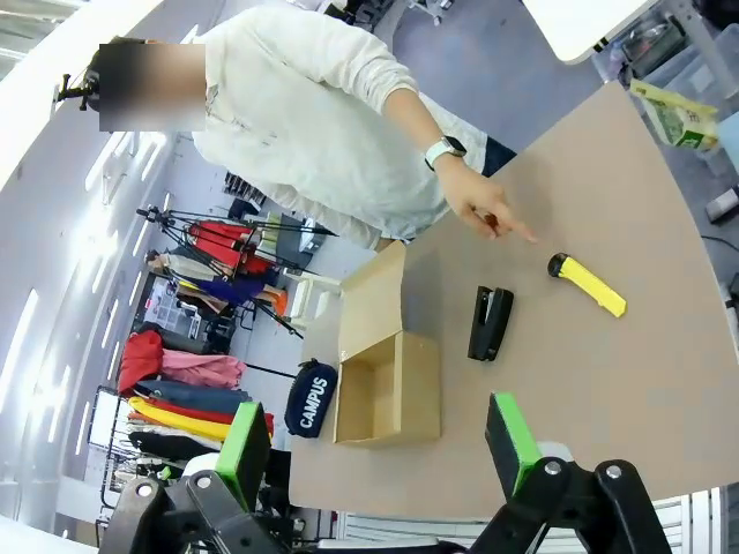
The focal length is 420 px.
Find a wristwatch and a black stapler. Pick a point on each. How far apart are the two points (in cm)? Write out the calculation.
Wristwatch: pixel (447, 144), depth ≈ 61.8 cm
Black stapler: pixel (493, 305), depth ≈ 63.1 cm
Offset in the image plane ≈ 25.9 cm
Depth offset = 63.1 - 61.8 = 1.3 cm
Straight-line distance = √(offset in the image plane² + depth offset²) = √(25.9² + 1.3²) = 25.9 cm
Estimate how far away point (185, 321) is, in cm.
745.8
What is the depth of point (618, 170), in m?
0.510
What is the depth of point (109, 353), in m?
5.987
